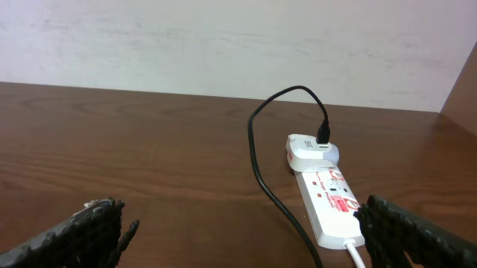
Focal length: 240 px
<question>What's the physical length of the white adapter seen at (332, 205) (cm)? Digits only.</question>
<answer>15.8</answer>
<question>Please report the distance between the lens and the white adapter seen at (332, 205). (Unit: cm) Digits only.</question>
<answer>29.2</answer>
